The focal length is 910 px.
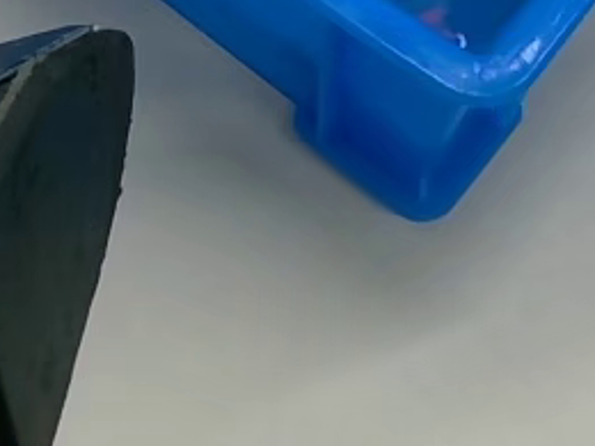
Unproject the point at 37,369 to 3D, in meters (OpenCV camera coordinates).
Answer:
(-0.020, 0.011, 0.074)

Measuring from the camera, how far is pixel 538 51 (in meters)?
0.164

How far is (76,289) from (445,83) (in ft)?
0.304

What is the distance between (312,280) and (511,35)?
0.096 m

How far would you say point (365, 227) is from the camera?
0.795 feet

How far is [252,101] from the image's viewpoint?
0.823ft

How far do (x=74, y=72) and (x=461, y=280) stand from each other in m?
0.173

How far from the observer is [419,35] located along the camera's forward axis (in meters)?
0.162

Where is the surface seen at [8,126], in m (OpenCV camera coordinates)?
(-0.021, -0.007, 0.069)

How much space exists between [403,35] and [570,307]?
108 millimetres

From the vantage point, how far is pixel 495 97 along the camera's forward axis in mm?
159

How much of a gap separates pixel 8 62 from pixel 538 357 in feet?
0.608

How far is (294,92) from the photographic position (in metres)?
0.232

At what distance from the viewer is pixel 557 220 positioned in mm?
243

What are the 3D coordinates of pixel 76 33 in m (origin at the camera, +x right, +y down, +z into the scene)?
(-0.020, -0.018, 0.084)

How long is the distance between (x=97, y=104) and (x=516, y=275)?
0.171 metres

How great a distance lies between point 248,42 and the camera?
22.2cm

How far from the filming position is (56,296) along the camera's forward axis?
7.7 centimetres
